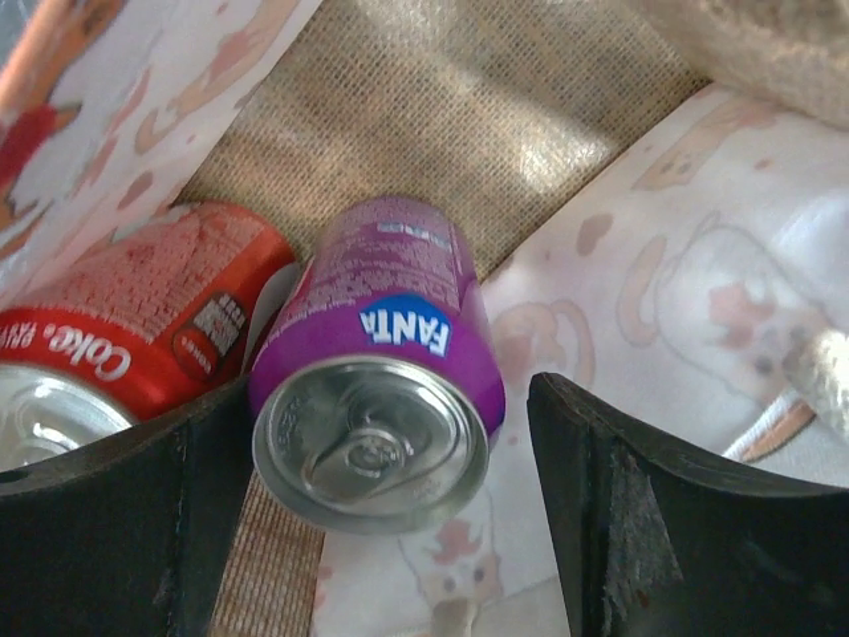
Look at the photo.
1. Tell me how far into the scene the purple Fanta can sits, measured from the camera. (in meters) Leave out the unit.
0.108
